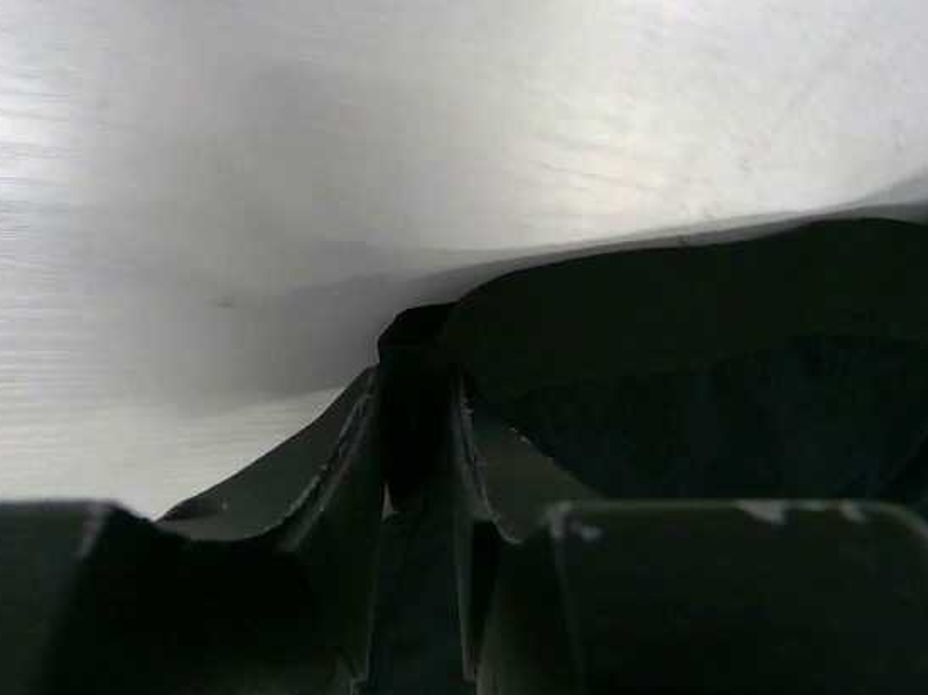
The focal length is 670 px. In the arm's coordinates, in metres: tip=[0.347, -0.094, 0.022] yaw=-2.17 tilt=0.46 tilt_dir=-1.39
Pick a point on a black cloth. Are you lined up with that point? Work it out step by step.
Black cloth: pixel (805, 361)
Going straight down, the gripper lands at: (421, 379)
Error right in the image ≈ 0.133 m
Error up in the image ≈ -0.037 m (measured in the arm's xy plane; from this camera angle, the point appears above the landing spot)
Image right, in the arm's axes = (cos(yaw), sin(yaw)) = (cos(-2.17), sin(-2.17)) = (-0.564, -0.826)
Image up, in the arm's axes = (-sin(yaw), cos(yaw)) = (0.826, -0.564)
Move = error right × image right + error up × image up = 0.133 × (-0.564, -0.826) + (-0.037) × (0.826, -0.564) = (-0.106, -0.089) m
Goal = tip + move = (0.347, -0.094) + (-0.106, -0.089) = (0.241, -0.183) m
Length of the move = √((-0.106)² + (-0.089)²) = 0.138 m
Lined up (within 0.02 m)? 0.138 ≥ 0.02, so no
